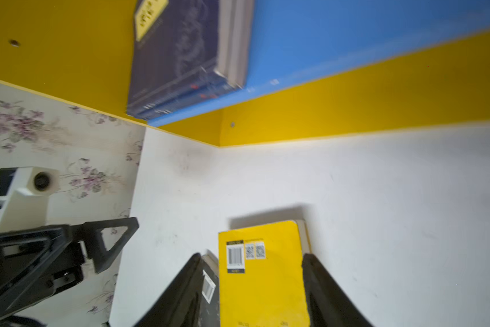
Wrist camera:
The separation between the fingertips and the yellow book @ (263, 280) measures 18.3 cm.
